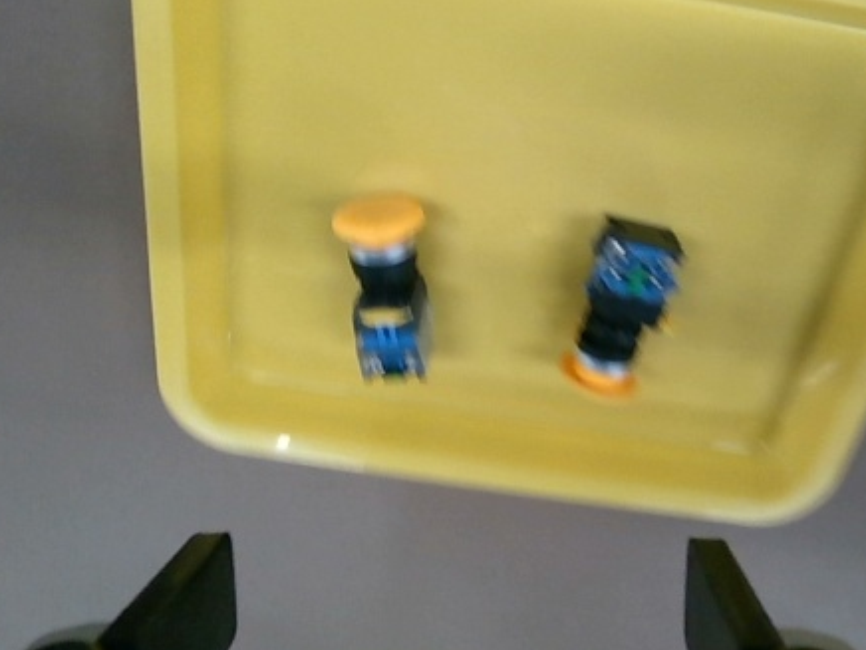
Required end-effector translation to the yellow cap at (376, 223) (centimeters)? Left 4.8 centimetres; up 6.3 centimetres; forward 17.2 centimetres
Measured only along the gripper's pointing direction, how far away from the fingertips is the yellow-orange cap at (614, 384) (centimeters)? 19.2 centimetres
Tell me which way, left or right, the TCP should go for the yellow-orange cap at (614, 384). Right
